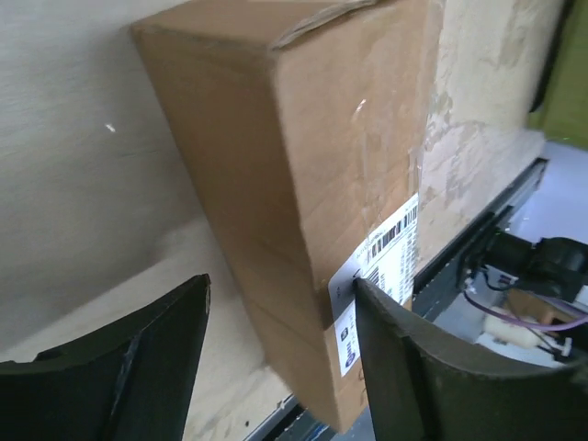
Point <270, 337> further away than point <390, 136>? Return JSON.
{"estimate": true}
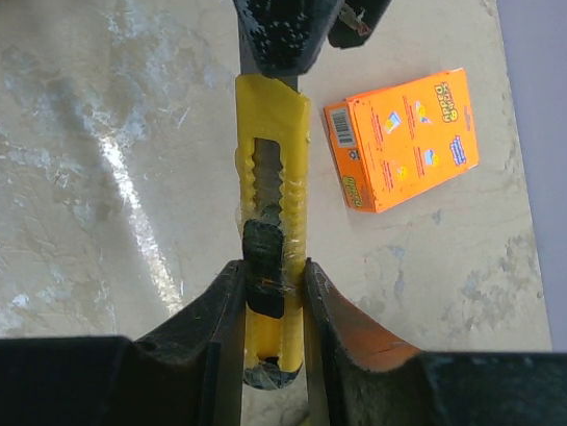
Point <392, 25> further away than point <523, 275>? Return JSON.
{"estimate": false}
